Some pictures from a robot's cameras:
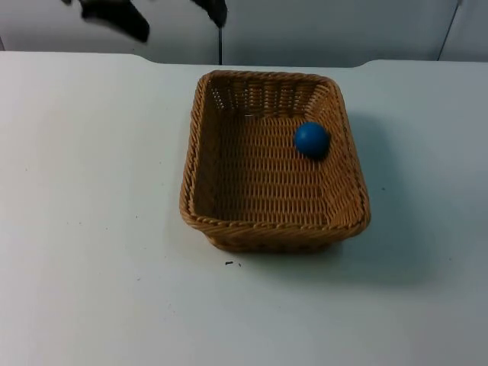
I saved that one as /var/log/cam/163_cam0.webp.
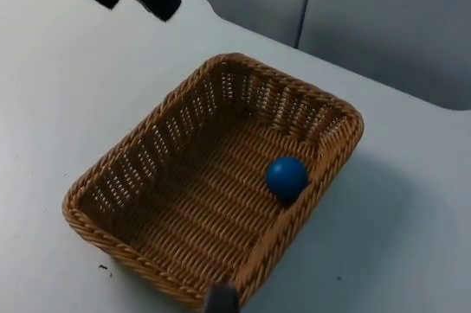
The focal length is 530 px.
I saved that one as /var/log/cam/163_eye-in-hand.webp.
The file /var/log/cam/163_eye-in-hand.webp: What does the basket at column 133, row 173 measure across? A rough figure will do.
That'd be about 19 cm.
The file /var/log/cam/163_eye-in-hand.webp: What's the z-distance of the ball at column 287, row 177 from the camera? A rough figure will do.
That's 53 cm.
